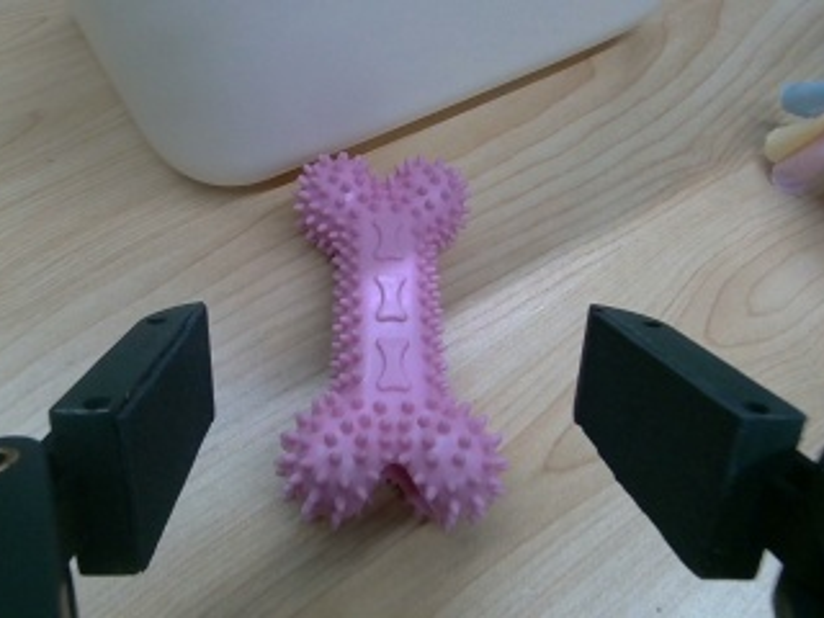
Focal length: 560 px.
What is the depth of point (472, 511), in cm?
13.7
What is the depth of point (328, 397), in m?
0.145
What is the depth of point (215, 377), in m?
0.173
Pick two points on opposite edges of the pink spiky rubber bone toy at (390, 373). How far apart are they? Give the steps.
Real size ≈ 9.4 cm
Edge pixels: (390, 176), (390, 482)
Apparent size = 482 − 176 = 306 px
